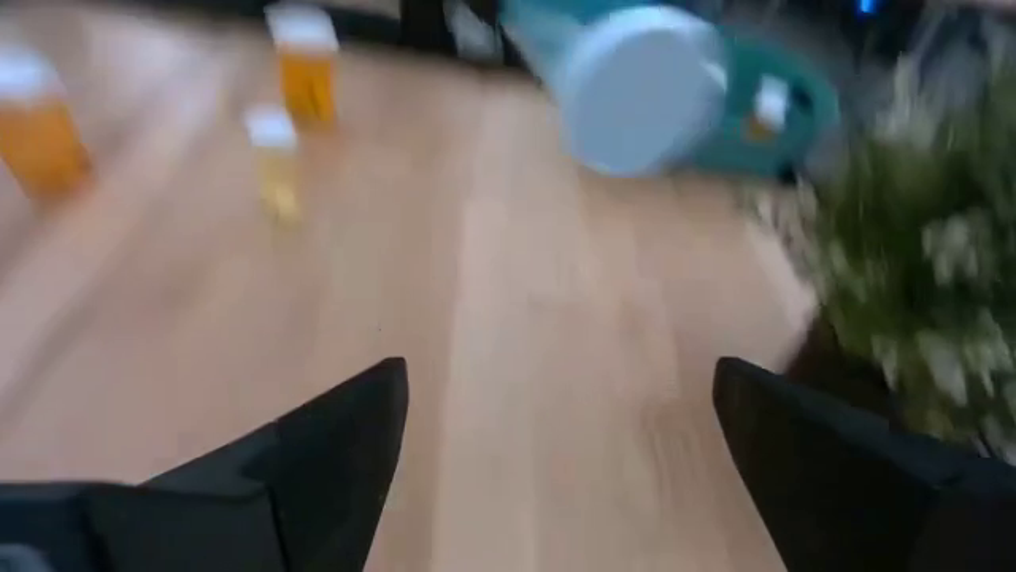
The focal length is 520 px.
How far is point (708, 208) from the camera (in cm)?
44.0
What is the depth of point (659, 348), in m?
0.321
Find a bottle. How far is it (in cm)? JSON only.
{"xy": [302, 29], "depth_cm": 38.3}
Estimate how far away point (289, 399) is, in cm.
25.3
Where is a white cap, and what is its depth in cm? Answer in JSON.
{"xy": [270, 124], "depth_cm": 30.1}
